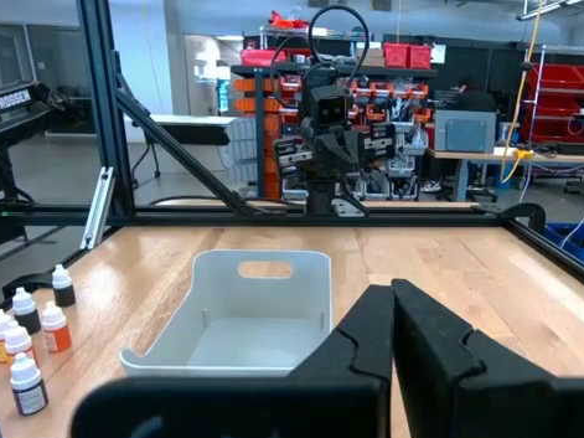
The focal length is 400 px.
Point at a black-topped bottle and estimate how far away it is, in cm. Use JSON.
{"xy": [61, 278], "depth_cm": 45.1}
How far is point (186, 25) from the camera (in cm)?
444.1
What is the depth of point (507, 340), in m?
0.430
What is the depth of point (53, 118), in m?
0.842
